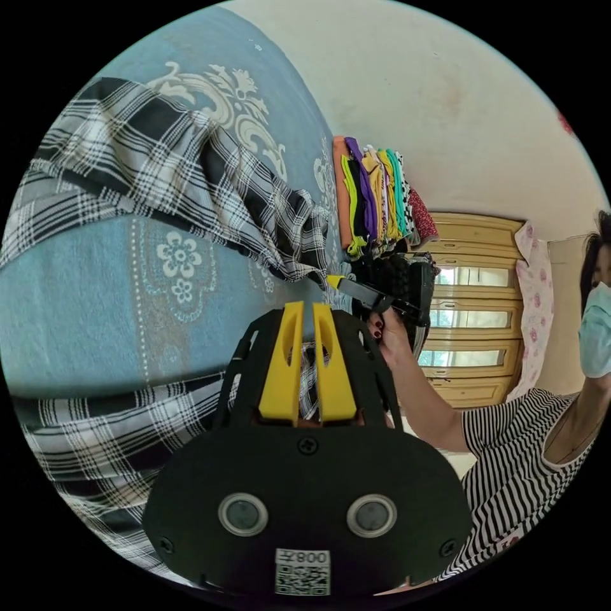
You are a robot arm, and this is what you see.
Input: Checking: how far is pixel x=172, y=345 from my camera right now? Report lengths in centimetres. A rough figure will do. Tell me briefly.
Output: The depth of pixel x=172, y=345 is 11 cm.
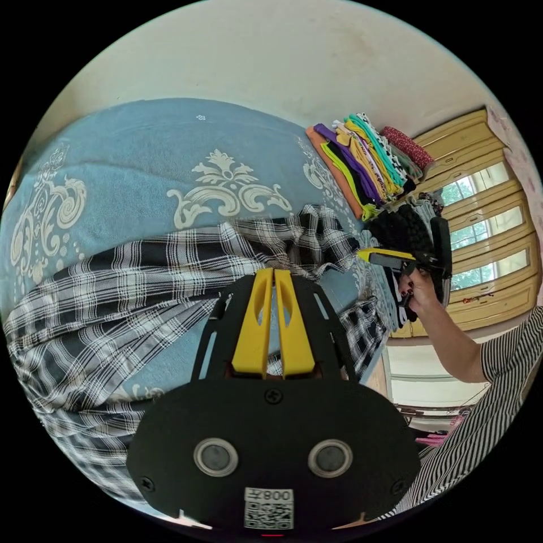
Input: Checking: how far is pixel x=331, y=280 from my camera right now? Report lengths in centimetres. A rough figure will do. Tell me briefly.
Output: The depth of pixel x=331, y=280 is 38 cm.
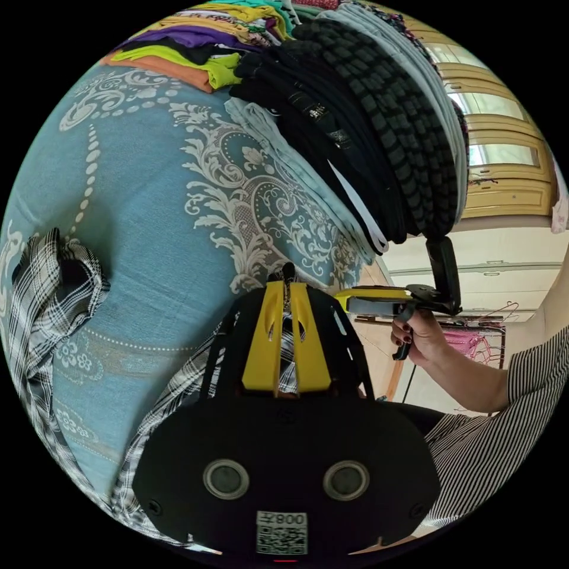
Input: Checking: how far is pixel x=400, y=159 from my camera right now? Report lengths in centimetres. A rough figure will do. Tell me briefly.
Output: The depth of pixel x=400, y=159 is 16 cm.
